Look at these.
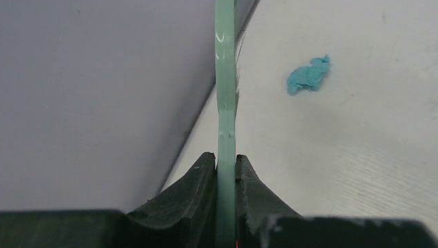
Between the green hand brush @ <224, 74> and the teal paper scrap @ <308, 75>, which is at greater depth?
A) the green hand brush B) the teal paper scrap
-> B) the teal paper scrap
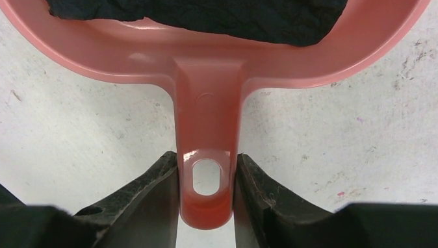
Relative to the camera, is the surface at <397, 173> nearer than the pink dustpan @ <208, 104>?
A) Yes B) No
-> B) No
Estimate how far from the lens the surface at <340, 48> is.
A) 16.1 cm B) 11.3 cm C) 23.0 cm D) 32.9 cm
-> B) 11.3 cm
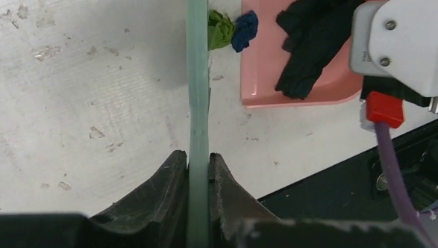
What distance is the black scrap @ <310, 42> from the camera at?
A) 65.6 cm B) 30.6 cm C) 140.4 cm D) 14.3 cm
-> B) 30.6 cm
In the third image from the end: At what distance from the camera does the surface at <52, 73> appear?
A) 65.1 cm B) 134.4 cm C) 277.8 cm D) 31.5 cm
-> D) 31.5 cm
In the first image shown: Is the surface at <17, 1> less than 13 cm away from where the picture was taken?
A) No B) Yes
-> A) No
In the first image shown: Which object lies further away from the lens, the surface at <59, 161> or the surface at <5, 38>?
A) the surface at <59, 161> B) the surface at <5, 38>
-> A) the surface at <59, 161>
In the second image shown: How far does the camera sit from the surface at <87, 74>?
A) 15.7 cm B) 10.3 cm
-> B) 10.3 cm
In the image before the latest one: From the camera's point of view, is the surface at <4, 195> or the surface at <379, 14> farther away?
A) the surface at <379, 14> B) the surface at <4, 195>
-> B) the surface at <4, 195>
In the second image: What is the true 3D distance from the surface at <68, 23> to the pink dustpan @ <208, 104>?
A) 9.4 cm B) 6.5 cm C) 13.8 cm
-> B) 6.5 cm
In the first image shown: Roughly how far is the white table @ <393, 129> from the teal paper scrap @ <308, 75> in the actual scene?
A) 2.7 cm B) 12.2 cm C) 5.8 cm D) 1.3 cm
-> B) 12.2 cm
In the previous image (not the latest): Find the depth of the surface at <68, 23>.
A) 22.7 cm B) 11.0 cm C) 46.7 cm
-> B) 11.0 cm
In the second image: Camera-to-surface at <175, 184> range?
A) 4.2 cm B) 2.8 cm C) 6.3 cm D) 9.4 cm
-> D) 9.4 cm
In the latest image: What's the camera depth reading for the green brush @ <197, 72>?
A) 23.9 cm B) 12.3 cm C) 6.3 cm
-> B) 12.3 cm
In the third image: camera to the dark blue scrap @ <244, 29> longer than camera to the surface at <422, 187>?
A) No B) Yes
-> A) No
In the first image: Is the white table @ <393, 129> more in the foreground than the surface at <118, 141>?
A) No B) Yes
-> B) Yes
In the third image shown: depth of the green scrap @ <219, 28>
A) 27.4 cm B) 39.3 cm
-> A) 27.4 cm
